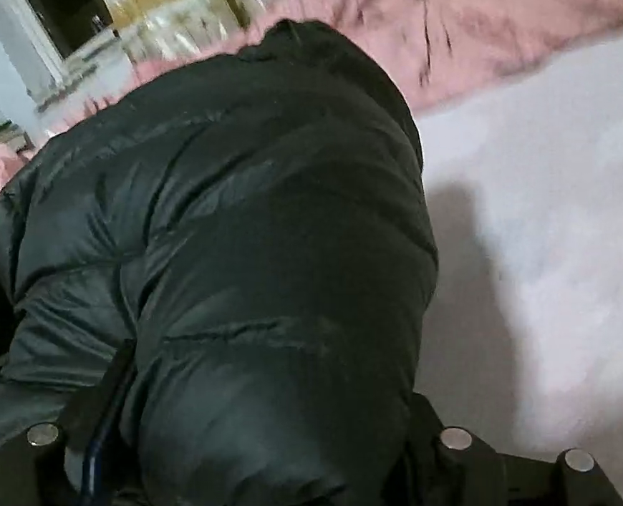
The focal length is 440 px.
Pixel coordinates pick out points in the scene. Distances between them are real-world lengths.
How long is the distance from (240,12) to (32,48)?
1056mm

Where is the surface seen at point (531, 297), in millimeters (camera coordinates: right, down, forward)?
(131, 27, 237)

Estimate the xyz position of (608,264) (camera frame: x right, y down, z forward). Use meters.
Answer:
(0.181, 0.009, 0.222)

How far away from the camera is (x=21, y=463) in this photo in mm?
60

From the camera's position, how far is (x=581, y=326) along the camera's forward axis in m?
0.203

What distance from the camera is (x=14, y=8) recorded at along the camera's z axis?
1.356 meters

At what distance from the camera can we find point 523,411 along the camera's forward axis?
0.601 ft

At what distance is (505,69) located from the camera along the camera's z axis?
0.473 meters

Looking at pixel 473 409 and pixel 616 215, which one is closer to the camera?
pixel 473 409

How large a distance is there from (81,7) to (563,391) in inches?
74.18

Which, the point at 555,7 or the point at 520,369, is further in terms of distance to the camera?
the point at 555,7

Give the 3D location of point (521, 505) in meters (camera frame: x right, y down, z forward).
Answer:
(0.043, 0.049, 0.069)

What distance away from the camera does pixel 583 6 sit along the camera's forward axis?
42.2 cm

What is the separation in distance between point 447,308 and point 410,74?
1.139 feet

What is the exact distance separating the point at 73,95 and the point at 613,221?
1.726 m

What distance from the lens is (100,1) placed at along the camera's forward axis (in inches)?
53.37

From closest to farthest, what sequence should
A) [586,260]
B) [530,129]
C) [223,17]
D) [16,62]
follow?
[586,260], [530,129], [223,17], [16,62]

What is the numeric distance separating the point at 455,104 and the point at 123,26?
112.8cm

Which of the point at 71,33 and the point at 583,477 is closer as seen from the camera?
the point at 583,477

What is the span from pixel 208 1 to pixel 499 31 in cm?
90.3

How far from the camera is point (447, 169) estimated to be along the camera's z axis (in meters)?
0.393

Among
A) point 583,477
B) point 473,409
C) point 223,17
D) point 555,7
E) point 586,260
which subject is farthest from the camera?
point 223,17

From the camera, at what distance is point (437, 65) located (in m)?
0.497
